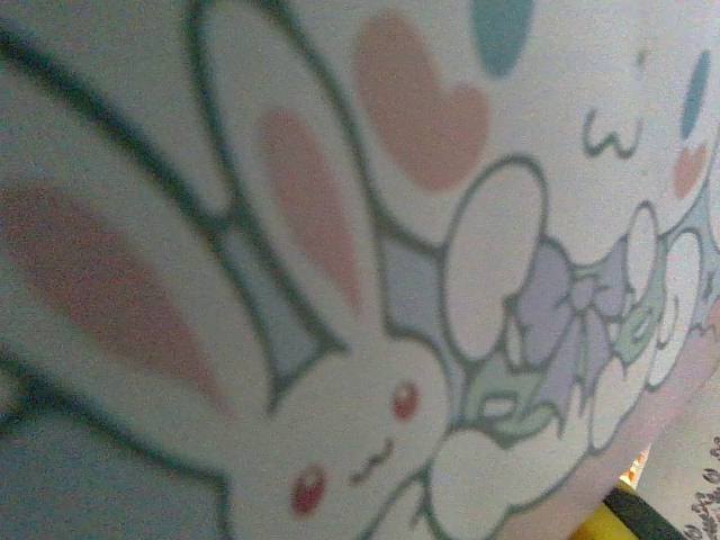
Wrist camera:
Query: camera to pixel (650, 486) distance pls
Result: 47.1 centimeters or so.
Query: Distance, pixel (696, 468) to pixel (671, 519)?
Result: It's about 5.9 centimeters.
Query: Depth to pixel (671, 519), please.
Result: About 45.3 centimeters from the camera.
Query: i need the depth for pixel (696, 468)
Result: I'd estimate 45.3 centimeters.
